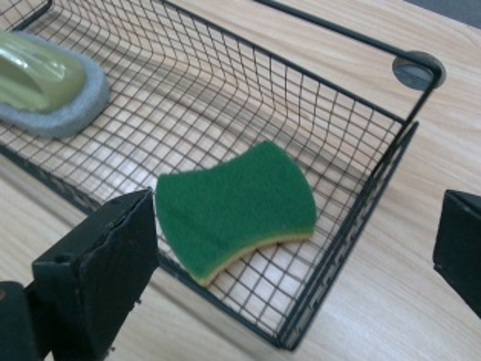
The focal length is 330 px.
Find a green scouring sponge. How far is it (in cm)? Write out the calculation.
Location: (235, 207)
Opposite edges: (165, 238), (302, 176)
Apparent span = sqrt((302 - 165)^2 + (238 - 176)^2) = 150 px
Physical span ≈ 9.7 cm
Distance = focal length * physical span / apparent span = 330 * 9.7 / 150 = 21.3 cm
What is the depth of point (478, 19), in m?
1.23
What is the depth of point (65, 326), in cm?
6.2
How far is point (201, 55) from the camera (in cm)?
31.5
